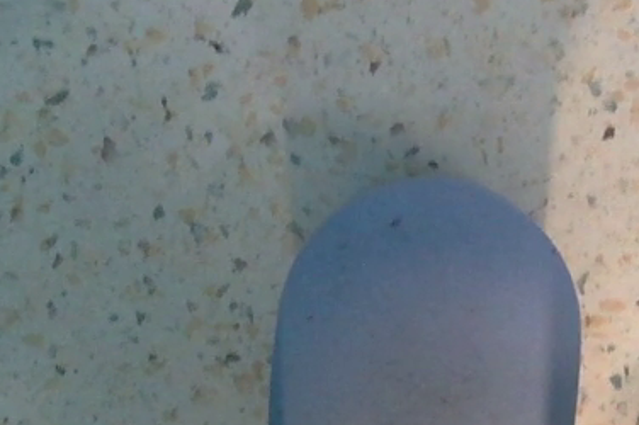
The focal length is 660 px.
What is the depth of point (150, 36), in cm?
10.7
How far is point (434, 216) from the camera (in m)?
0.084
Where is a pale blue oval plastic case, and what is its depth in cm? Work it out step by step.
Pixel: (429, 357)
Edge pixels: (273, 386), (574, 405)
Apparent size = sqrt((574 - 273)^2 + (405 - 386)^2) = 302 px
Physical size ≈ 3.9 cm
Distance = focal length * physical size / apparent size = 660 * 3.9 / 302 = 8.5 cm
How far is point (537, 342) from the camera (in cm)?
8.2
